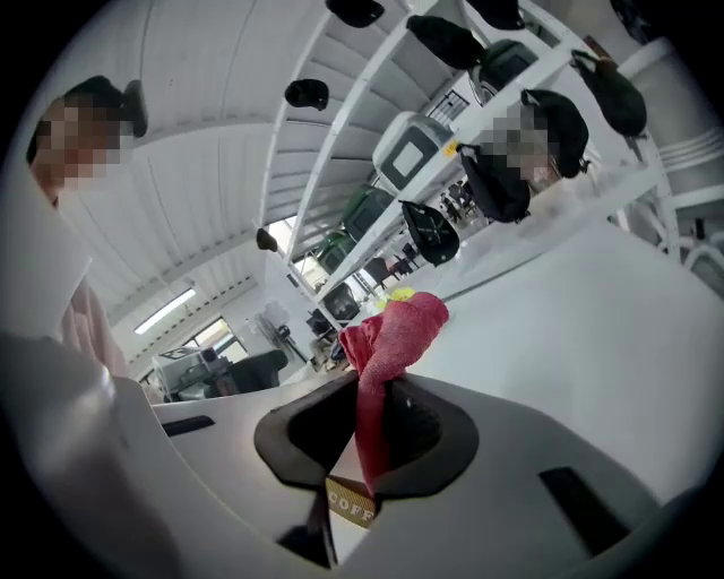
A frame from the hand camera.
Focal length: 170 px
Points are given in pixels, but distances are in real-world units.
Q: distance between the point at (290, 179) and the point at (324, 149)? I'd say 70.4 centimeters.
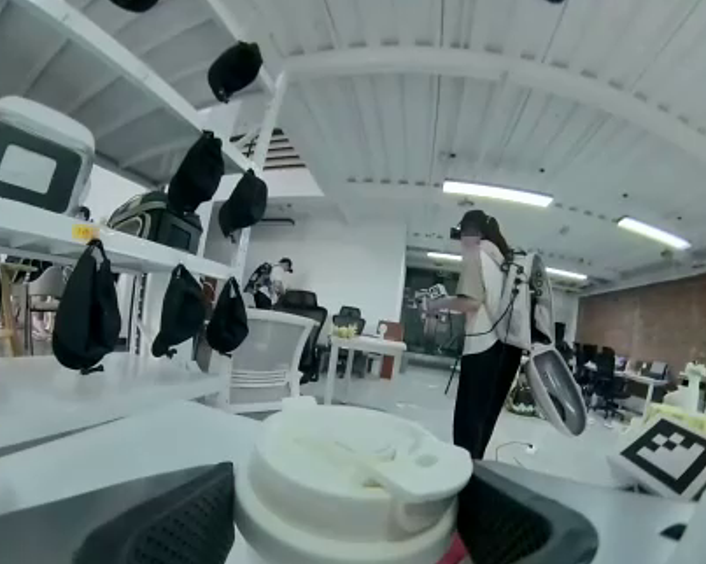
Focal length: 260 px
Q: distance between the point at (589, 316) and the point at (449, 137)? I'd say 485.3 centimeters.
